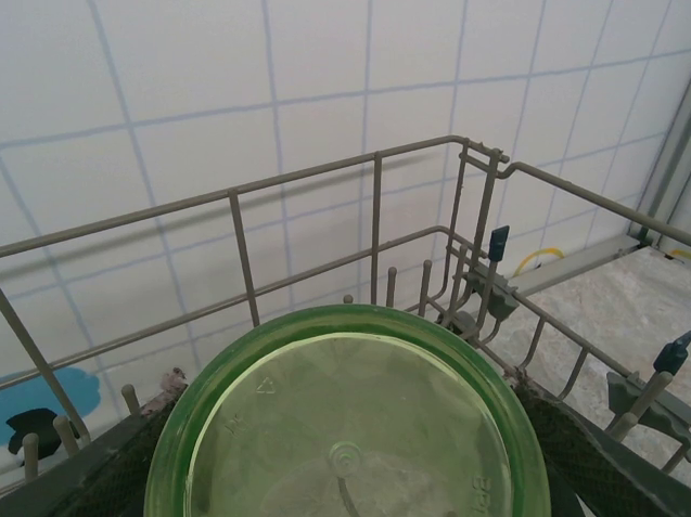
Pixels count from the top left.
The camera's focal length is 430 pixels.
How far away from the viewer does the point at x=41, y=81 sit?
about 19.6cm
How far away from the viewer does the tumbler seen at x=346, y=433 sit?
about 8.7cm
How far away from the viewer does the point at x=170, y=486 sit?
about 7.5cm
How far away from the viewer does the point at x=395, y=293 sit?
about 37.4cm
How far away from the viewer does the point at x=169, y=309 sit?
about 28.6cm
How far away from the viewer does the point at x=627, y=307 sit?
about 38.0cm
